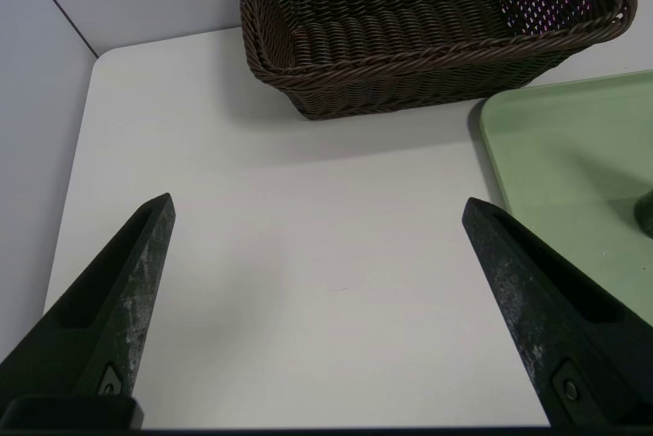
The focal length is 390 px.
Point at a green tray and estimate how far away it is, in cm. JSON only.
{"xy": [580, 135], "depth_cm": 35.5}
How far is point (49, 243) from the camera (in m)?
0.402
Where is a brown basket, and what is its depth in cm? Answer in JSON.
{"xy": [309, 49], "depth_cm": 43.7}
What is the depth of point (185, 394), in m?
0.314
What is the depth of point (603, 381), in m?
0.067
